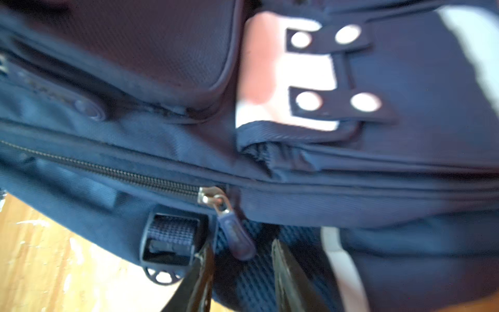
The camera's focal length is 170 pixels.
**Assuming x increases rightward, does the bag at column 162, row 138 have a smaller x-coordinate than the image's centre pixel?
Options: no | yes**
yes

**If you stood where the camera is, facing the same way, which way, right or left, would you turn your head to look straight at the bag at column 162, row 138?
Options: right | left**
left

